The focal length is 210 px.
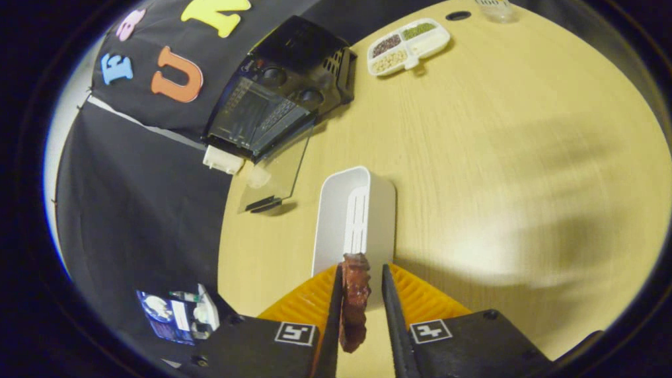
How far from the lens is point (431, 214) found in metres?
0.184

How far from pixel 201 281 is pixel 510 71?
1.276 metres

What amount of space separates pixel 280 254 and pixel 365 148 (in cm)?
25.1

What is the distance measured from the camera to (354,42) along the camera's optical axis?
0.510 meters

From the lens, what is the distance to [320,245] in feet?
0.728

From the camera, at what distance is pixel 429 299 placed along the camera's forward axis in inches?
3.48

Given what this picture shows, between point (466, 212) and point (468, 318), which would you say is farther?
point (466, 212)

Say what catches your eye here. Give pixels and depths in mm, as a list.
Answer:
- wooden table (528, 174): 123 mm
- orange mat (303, 302): 95 mm
- toaster oven (283, 91): 288 mm
- white tray (356, 213): 242 mm

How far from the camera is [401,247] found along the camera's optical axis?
193mm

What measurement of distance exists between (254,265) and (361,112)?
422mm

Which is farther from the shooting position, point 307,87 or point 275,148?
point 275,148

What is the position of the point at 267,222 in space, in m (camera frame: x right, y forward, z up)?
(-0.149, 0.436, -0.082)

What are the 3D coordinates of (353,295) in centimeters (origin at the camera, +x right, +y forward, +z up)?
(0.8, 11.0, -7.2)

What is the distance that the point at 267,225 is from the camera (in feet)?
1.410

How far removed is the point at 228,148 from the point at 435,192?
1.649 ft

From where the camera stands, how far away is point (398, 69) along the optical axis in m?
0.283

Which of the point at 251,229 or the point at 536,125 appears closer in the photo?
the point at 536,125

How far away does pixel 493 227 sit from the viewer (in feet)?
0.443
